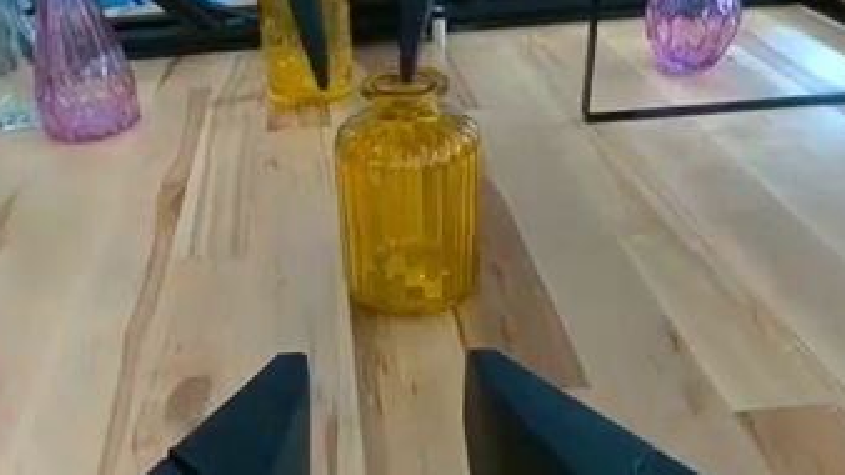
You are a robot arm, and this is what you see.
the bumpy pink vase seen at column 693, row 3 vs the amber vase seen at column 411, row 143 farther	bumpy pink vase
the amber vase seen at column 411, row 143 width, estimated (mm)	57
est. distance the amber vase seen at column 411, row 143 to the bumpy pink vase seen at column 693, row 3 (mm)	340
